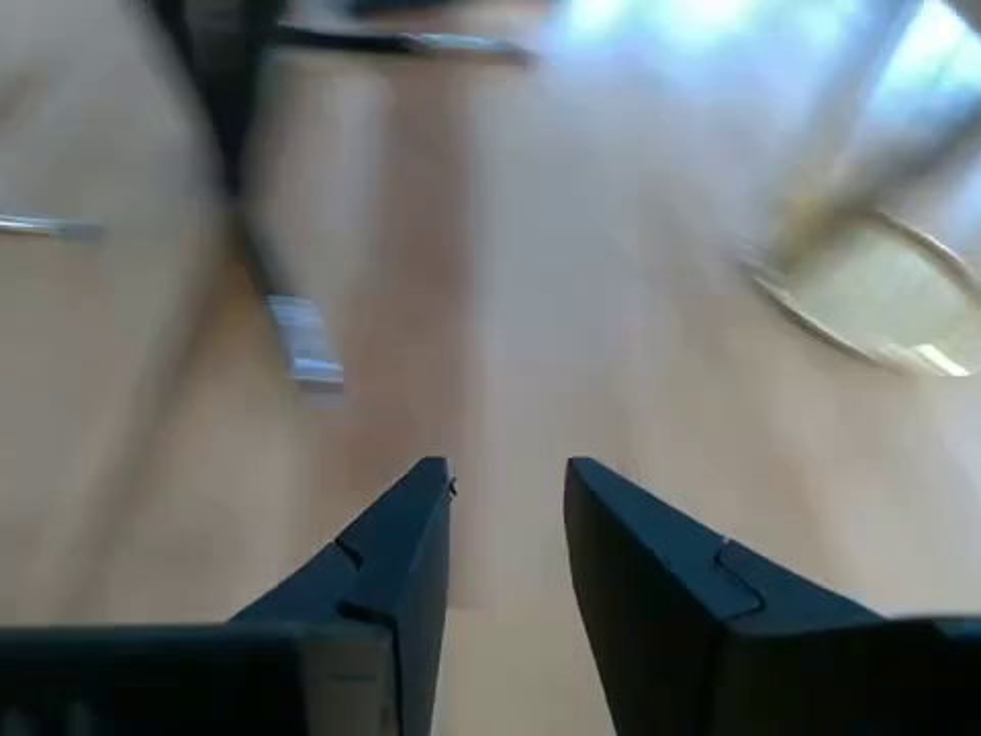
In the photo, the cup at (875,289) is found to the right of the gripper.
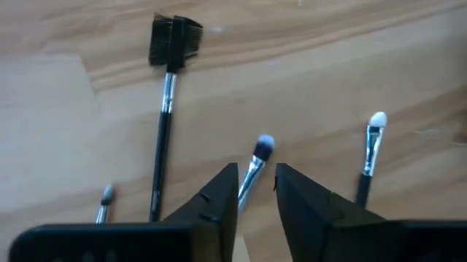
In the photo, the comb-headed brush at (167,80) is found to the left of the gripper.
